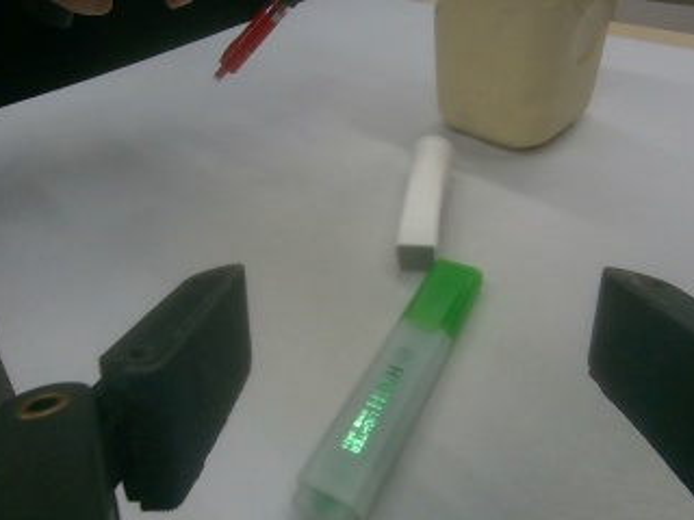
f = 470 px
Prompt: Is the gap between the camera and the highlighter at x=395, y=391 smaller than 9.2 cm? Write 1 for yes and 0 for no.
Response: 0

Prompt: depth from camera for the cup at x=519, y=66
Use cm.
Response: It's about 25.4 cm away.

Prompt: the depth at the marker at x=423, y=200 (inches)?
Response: The camera is 9.3 in from the marker at x=423, y=200.

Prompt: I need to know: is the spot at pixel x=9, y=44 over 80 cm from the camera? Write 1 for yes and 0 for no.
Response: 0

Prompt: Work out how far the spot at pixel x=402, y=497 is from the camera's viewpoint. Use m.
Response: Roughly 0.157 m.

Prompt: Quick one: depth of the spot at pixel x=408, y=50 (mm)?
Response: About 442 mm from the camera.

